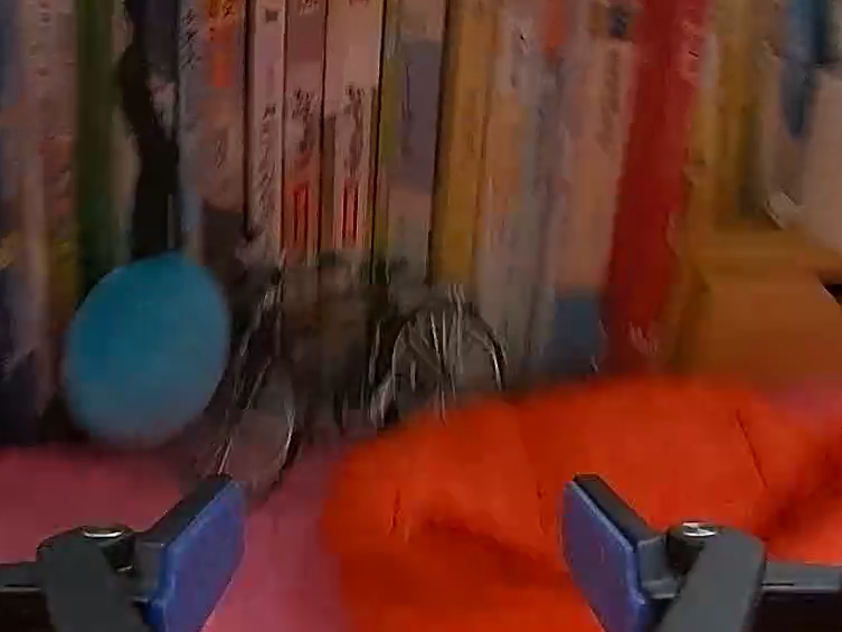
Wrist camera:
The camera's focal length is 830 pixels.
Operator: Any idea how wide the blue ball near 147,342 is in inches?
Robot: 2.5
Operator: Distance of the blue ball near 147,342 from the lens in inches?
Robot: 12.4
